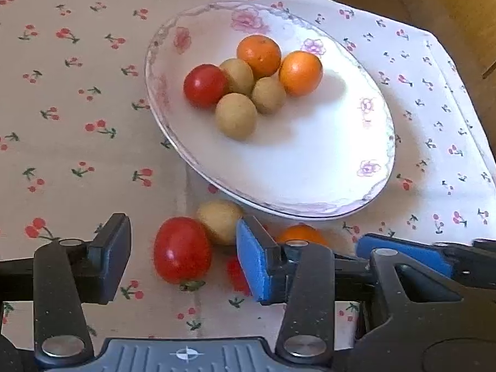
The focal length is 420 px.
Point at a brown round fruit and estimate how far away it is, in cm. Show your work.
Position in the image: (235, 112)
Edge pixels: (236, 93), (236, 139)
Size in the image = 139 − 93 = 46 px
Actual size ≈ 2.9 cm
Distance from the camera = focal length × actual size ÷ size in the image = 420 × 2.9 ÷ 46 = 26.5 cm
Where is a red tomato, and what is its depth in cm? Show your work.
Position in the image: (182, 251)
Edge pixels: (153, 250), (211, 250)
Size in the image = 211 − 153 = 58 px
Actual size ≈ 2.9 cm
Distance from the camera = focal length × actual size ÷ size in the image = 420 × 2.9 ÷ 58 = 21.0 cm
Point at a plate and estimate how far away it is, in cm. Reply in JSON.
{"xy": [320, 158], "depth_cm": 27.7}
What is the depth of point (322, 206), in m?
0.232
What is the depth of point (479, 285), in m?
0.149
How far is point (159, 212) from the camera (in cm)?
23.1
